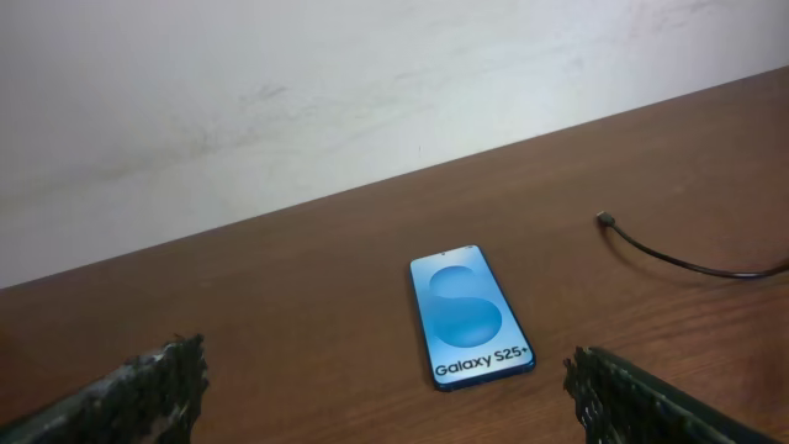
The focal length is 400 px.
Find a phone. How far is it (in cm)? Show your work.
Position in the image: (481, 352)
Opposite edges: (423, 326), (508, 305)
Size in the image = sqrt((508 - 423)^2 + (326 - 305)^2) = 88 px
Actual size ≈ 7.2 cm
Distance from the camera = focal length * actual size / size in the image = 400 * 7.2 / 88 = 32.7 cm
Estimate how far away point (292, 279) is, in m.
0.455
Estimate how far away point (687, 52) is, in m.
0.629
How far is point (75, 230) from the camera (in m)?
0.598
